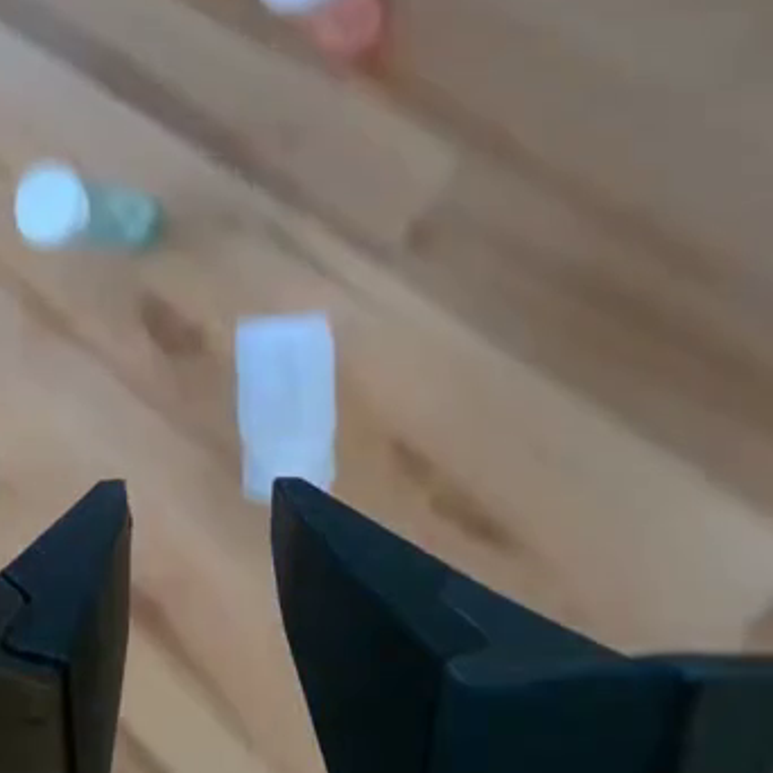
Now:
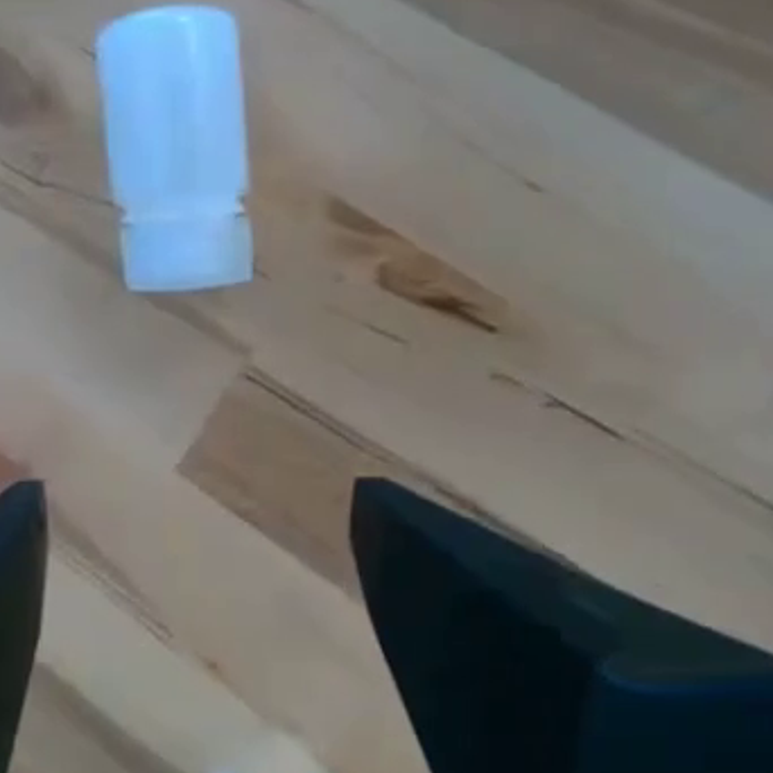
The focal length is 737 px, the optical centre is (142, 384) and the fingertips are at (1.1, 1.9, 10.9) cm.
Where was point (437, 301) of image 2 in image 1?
[475, 528]
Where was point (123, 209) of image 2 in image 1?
[247, 445]
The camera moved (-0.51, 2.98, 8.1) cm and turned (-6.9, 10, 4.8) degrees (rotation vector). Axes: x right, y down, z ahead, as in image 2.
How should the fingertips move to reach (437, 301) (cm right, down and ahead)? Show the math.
Match in image 1: (475, 528)
Lens distortion: small
Corrected for the turn = (475, 528) rotated by (6.9, -10, -4.8) degrees = (333, 411)
Disparity in y = 411 - 301 = 110 px
Pixels from centre = 411 - 384 = 27 px
Depth = (focal length * move down - pixels from centre * move ahead) / disparity = (737 * 2.98 - 27 * 8.1) / 110 = (2196.26 - 218.7) / 110 = 1977.56 / 110 = 18.0 cm
Right of the camera = (x - centre x) * depth / focal length = (437 - 142) * 18.0 / 737 = 7.2 cm
Down from the camera = (y - centre y) * depth / focal length = (301 - 384) * 18.0 / 737 = -2.0 cm
From the fingertips = (right, down, depth) - fingertips = (7.2, -2.0, 18.0) - (1.1, 1.9, 10.9) = (6.1, -3.9, 7.1) cm
Between the fingers? no
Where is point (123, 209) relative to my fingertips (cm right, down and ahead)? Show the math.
Match in image 1: (247, 445)
Lens distortion: small
Corrected for the turn = (247, 445) rotated by (6.9, -10, -4.8) degrees = (119, 352)
Disparity in y = 352 - 209 = 143 px
Pixels from centre = 352 - 384 = -32 px
Depth = (focal length * move down - pixels from centre * move ahead) / disparity = (737 * 2.98 - (-32) * 8.1) / 143 = (2196.26 - (-259.2)) / 143 = 2455.46 / 143 = 17.2 cm
Right of the camera = (x - centre x) * depth / focal length = (123 - 142) * 17.2 / 737 = -0.4 cm
Down from the camera = (y - centre y) * depth / focal length = (209 - 384) * 17.2 / 737 = -4.1 cm
From the fingertips = (right, down, depth) - fingertips = (-0.4, -4.1, 17.2) - (1.1, 1.9, 10.9) = (-1.5, -6.0, 6.3) cm
Between the fingers? no
